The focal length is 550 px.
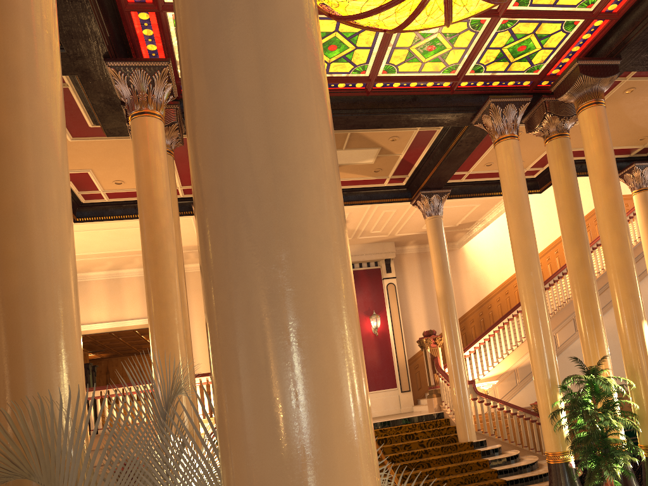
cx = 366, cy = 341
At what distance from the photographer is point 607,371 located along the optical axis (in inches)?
300

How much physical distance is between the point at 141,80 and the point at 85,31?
666mm

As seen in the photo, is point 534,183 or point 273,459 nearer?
point 273,459

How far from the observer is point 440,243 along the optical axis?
10835 millimetres

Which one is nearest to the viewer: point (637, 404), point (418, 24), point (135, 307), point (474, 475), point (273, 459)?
point (273, 459)

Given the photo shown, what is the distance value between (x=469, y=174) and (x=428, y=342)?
11.6 ft

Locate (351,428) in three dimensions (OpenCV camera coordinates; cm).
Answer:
(-3, 18, 115)

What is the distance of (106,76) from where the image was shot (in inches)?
238

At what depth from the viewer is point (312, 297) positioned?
1143mm

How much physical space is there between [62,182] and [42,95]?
12.2 inches

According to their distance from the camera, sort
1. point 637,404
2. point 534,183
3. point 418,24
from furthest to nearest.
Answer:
point 534,183 > point 637,404 > point 418,24

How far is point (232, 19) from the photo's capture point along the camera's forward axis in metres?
1.19

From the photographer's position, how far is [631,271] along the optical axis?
6.94 meters

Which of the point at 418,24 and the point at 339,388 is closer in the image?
the point at 339,388

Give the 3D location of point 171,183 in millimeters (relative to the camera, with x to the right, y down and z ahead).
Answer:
(-2439, -1932, 6764)

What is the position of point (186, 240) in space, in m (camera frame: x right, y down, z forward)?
(-4.28, -2.35, 12.92)

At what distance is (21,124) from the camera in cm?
188

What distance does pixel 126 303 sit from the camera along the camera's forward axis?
47.1 ft

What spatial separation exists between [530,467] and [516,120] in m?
5.74

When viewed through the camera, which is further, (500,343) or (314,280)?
(500,343)

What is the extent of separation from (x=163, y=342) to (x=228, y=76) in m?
4.84

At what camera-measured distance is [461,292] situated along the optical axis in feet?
53.8

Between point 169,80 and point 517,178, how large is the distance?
4.67 m
